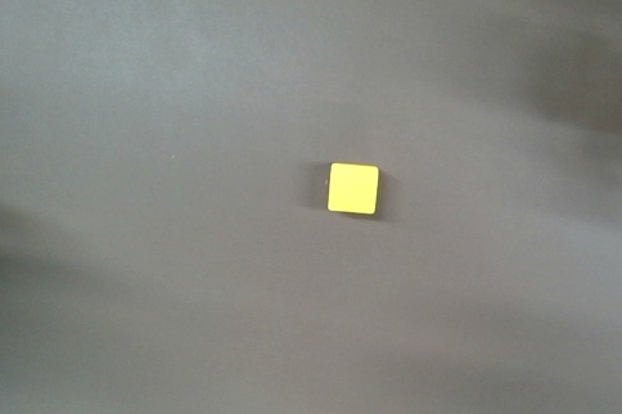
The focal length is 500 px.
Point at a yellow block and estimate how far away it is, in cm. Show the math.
Location: (352, 181)
Opposite edges: (330, 186), (377, 190)
Size in the image = sqrt((377 - 330)**2 + (190 - 186)**2) = 47 px
Physical size ~ 5.0 cm
Distance = focal length * physical size / size in the image = 500 * 5.0 / 47 = 53.2 cm
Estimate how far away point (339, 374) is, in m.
0.614
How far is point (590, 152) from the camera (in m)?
0.570
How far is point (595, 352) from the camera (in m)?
0.619
